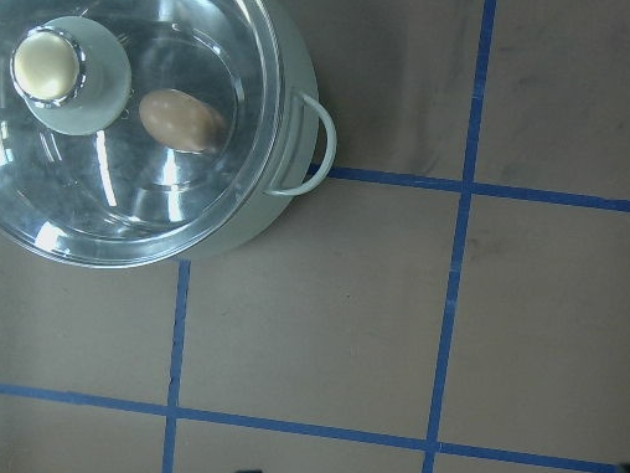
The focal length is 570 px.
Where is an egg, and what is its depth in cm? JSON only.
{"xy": [175, 118], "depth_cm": 41.8}
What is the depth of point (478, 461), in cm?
52.7
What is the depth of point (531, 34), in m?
0.486
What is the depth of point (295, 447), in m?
0.534
